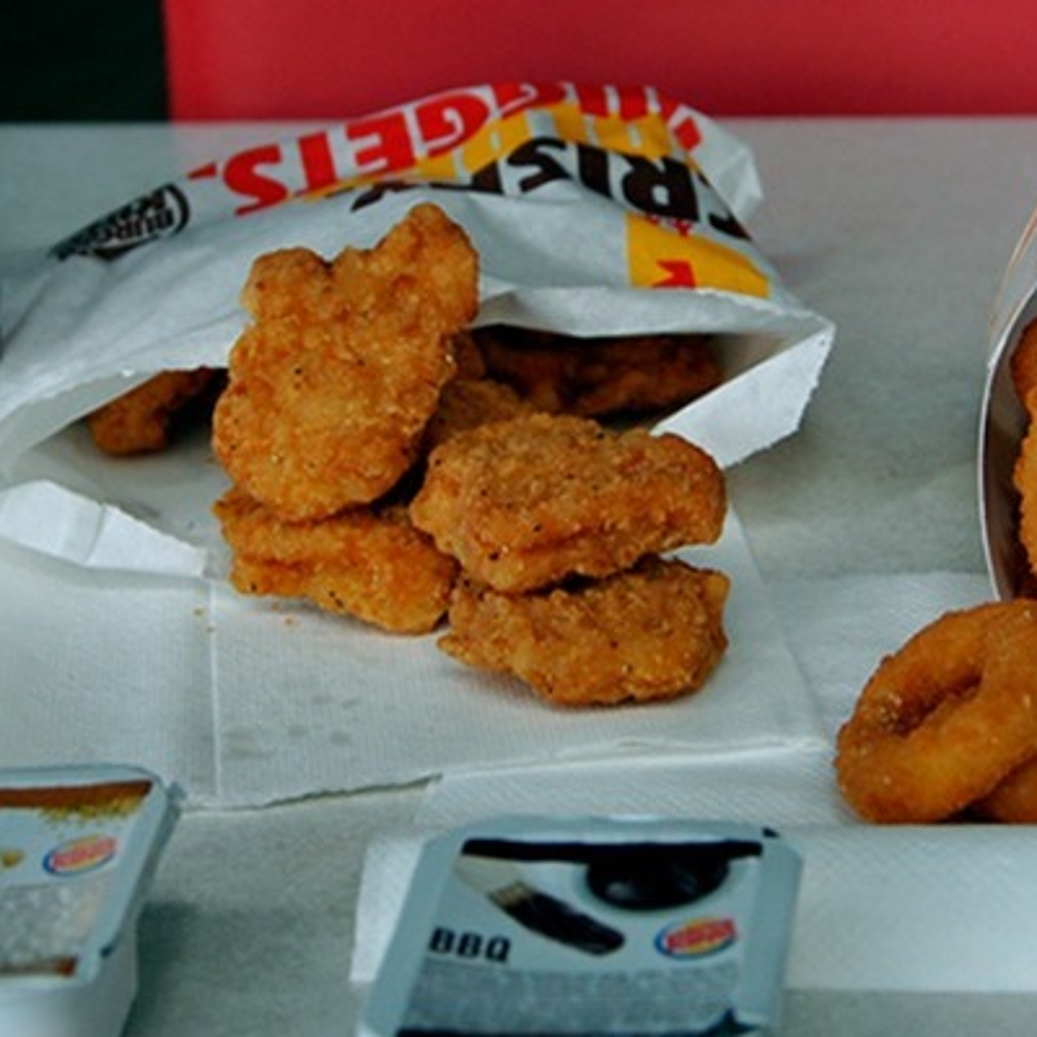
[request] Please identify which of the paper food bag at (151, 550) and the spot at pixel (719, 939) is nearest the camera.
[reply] spot at pixel (719, 939)
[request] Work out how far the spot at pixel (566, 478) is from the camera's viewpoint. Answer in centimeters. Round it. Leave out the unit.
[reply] 61
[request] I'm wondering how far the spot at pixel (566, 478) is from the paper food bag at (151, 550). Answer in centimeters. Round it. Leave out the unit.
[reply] 8
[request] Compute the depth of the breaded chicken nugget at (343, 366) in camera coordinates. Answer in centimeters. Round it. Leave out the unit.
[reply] 64
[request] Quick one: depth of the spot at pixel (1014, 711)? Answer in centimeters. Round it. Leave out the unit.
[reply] 56
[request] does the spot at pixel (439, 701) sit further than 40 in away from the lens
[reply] No.
